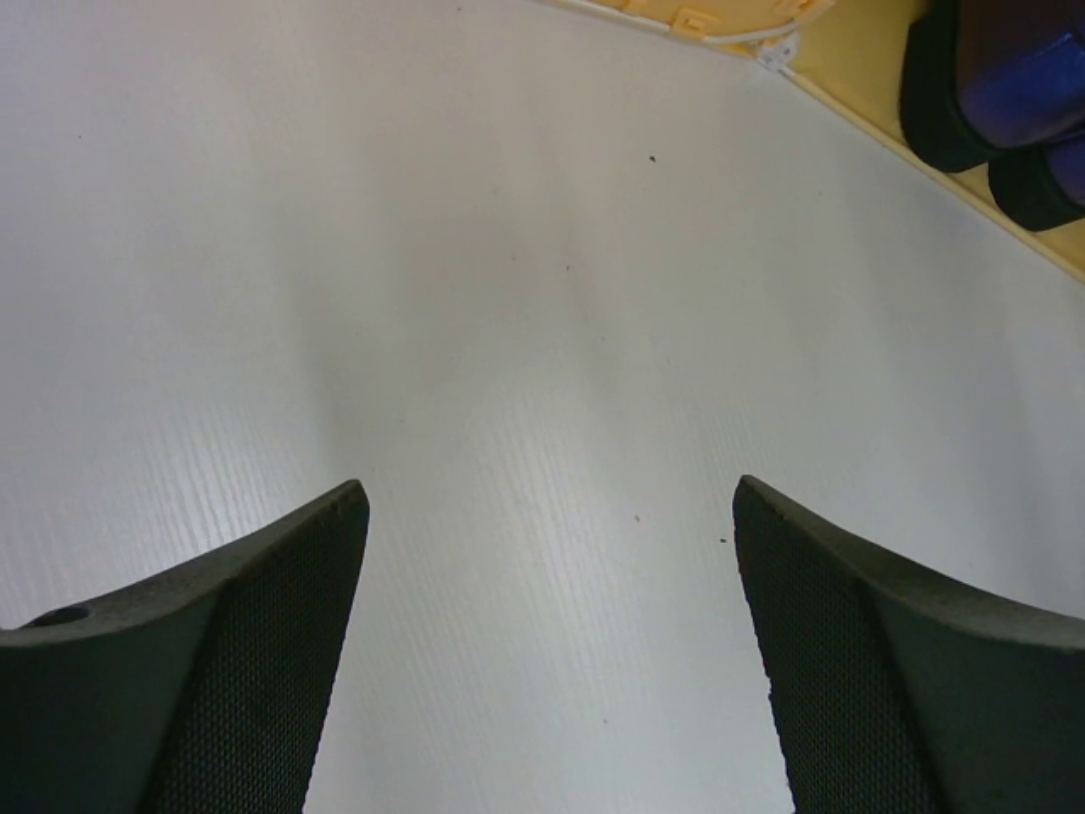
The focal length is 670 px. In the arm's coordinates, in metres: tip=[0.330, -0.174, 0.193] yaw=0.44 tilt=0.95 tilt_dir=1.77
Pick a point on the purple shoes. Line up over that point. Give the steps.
Purple shoes: at (1018, 87)
Where the gripper would land: (428, 460)
Gap right in the picture ≈ 0.303 m
Gap up in the picture ≈ 0.197 m
Picture right, in the arm's axes = (cos(yaw), sin(yaw)) = (cos(0.44), sin(0.44)) = (0.905, 0.426)
Picture up, in the arm's axes = (-sin(yaw), cos(yaw)) = (-0.426, 0.905)
Move = gap right × picture right + gap up × picture up = 0.303 × (0.905, 0.426) + 0.197 × (-0.426, 0.905) = (0.190, 0.307) m
New position = tip + move = (0.330, -0.174) + (0.190, 0.307) = (0.520, 0.133) m
Length of the move = √(0.190² + 0.307²) = 0.361 m
Already lined up (within 0.02 m)? 0.361 ≥ 0.02, so no
